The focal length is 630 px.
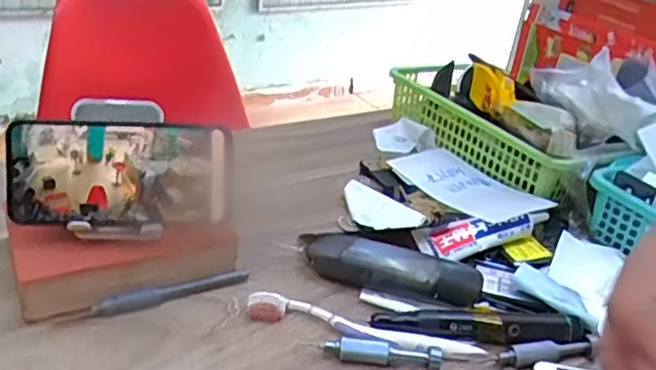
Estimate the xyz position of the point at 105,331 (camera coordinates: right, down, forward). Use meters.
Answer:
(-0.160, 0.105, 0.456)

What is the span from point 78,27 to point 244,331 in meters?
0.85

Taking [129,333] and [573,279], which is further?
[573,279]

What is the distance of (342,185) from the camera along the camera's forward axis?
68.0 centimetres

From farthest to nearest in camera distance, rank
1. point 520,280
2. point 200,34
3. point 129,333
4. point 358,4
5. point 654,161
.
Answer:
point 358,4
point 200,34
point 654,161
point 520,280
point 129,333

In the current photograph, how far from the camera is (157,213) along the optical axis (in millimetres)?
479

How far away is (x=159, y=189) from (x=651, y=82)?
0.48 metres

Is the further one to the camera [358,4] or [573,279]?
[358,4]

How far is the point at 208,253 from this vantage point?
1.656 ft

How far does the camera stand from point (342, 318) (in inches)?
18.69

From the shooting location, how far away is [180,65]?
119.8 cm

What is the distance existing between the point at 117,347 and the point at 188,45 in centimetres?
83.6

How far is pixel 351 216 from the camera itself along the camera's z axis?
0.61 meters

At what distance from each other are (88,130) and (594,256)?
0.45 m

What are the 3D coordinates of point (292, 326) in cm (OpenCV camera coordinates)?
(-2.7, 10.6, 47.7)

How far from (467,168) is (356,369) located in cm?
31.8

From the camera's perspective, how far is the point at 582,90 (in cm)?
67.0

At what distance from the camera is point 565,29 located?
798 mm

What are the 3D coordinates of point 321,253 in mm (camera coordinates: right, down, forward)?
(-5, 57, 528)

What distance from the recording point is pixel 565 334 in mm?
476

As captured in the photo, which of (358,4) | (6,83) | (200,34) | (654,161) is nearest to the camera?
(654,161)

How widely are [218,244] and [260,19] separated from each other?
2.09m

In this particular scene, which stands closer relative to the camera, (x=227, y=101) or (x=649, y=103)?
(x=649, y=103)
